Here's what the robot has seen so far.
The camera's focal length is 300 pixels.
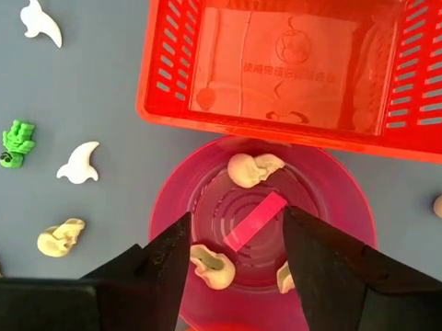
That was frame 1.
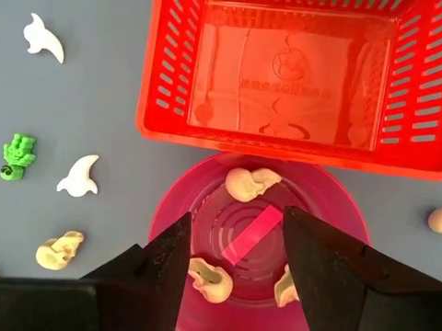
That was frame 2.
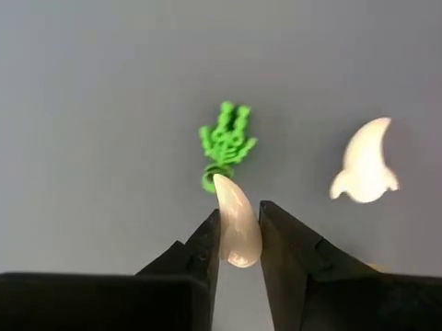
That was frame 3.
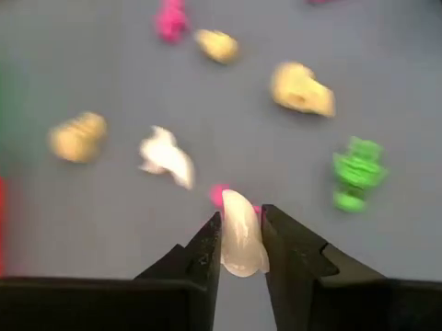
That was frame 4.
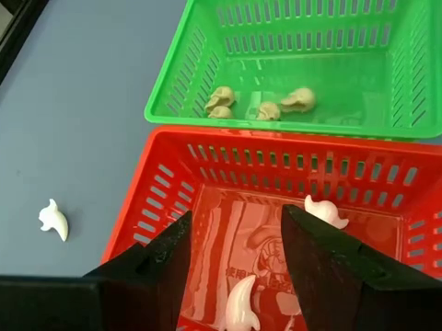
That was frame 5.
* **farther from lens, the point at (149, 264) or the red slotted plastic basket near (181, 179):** the red slotted plastic basket near (181, 179)
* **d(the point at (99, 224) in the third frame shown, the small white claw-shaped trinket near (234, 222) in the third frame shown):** 7.1 centimeters
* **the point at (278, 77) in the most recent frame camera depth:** 23.1 centimeters
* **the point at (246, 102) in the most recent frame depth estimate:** 22.9 centimeters
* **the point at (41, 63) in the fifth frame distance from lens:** 34.2 centimeters
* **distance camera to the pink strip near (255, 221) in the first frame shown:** 19.9 centimeters
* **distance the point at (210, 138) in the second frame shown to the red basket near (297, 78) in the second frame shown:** 8.4 centimeters
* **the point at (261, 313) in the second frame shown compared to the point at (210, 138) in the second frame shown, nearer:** the point at (210, 138) in the second frame shown
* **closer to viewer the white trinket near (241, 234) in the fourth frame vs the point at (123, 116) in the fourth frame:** the white trinket near (241, 234) in the fourth frame
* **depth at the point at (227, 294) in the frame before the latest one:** 14.4 centimeters
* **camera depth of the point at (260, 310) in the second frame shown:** 19.8 centimeters
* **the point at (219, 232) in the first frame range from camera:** 20.2 centimeters
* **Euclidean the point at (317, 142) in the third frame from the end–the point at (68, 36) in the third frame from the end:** 11.0 centimeters
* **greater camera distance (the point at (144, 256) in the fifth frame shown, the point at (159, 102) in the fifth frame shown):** the point at (159, 102) in the fifth frame shown
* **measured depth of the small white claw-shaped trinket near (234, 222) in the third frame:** 9.4 centimeters
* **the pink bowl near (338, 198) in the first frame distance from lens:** 17.5 centimeters
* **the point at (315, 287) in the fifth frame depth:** 7.9 centimeters
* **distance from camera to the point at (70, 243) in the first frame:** 20.0 centimeters
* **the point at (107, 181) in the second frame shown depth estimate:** 21.0 centimeters
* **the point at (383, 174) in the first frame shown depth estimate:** 19.4 centimeters
